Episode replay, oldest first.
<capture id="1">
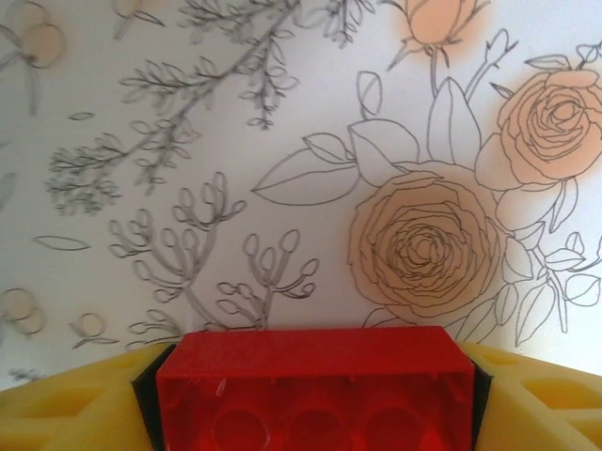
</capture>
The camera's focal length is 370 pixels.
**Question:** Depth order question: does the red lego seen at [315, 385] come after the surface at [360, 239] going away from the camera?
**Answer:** no

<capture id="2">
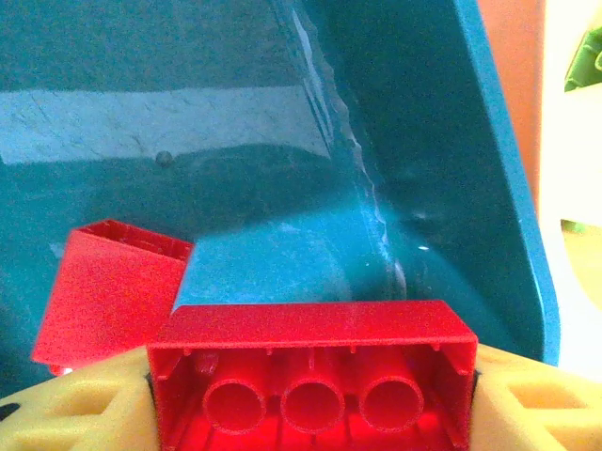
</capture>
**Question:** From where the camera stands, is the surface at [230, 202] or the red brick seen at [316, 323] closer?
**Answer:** The red brick seen at [316, 323] sits closer.

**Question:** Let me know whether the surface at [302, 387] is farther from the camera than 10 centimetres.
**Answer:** no

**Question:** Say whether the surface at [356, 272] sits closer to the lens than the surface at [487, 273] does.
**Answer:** no

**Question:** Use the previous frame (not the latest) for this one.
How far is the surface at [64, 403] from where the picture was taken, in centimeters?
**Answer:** Maybe 7.1 centimetres.

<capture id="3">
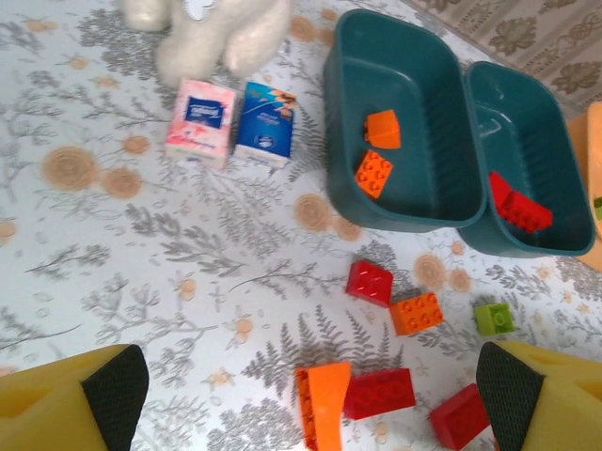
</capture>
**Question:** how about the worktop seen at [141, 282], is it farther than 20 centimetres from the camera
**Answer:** yes

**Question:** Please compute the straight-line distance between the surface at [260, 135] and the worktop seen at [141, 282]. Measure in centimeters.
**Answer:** I get 16.5 centimetres.

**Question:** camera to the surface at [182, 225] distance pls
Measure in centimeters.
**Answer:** I'd say 31.8 centimetres.

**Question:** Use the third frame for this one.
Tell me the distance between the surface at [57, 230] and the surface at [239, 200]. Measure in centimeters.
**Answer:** About 14.8 centimetres, straight-line.

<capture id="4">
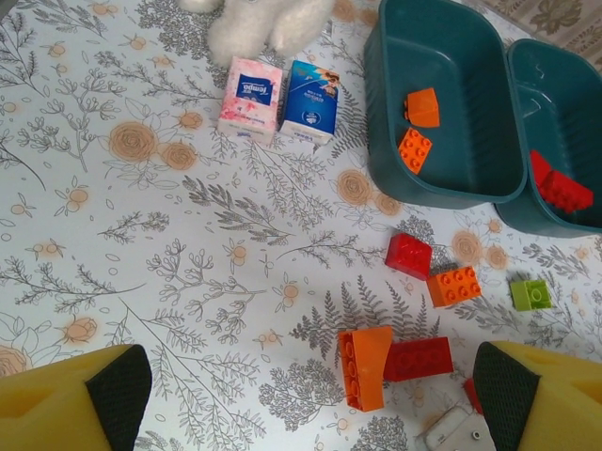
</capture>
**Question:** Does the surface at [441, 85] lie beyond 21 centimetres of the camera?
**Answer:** yes

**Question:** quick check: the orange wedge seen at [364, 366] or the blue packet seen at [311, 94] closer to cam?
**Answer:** The orange wedge is nearer.

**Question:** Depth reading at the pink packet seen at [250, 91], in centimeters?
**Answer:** About 34.4 centimetres from the camera.

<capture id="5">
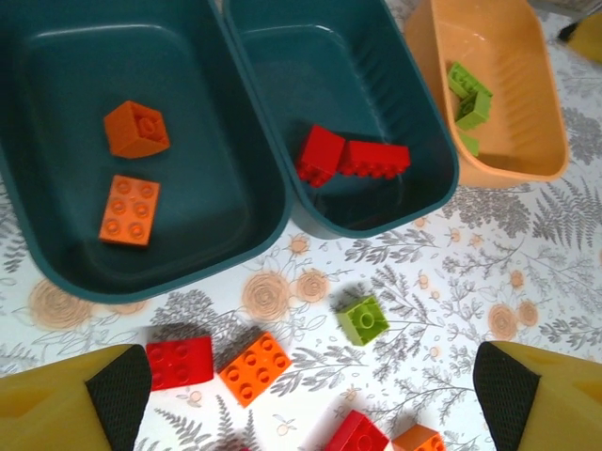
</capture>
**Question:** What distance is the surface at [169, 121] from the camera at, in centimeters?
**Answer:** Approximately 30.8 centimetres.

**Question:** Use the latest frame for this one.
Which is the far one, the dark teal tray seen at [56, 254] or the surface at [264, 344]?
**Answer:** The surface at [264, 344], by depth.

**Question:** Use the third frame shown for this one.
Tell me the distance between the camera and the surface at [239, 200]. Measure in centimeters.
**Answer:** Around 34.5 centimetres.

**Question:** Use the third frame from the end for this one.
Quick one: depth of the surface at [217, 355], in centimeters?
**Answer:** 29.6 centimetres from the camera.

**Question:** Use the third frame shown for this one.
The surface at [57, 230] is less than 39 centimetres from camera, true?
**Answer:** yes

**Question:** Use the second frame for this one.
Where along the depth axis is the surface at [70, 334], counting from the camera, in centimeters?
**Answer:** Roughly 9.9 centimetres.

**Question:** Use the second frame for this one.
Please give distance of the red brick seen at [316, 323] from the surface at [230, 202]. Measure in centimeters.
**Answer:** About 7.4 centimetres, straight-line.

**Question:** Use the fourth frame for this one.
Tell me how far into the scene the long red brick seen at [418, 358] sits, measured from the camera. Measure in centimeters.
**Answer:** I'd say 32.4 centimetres.

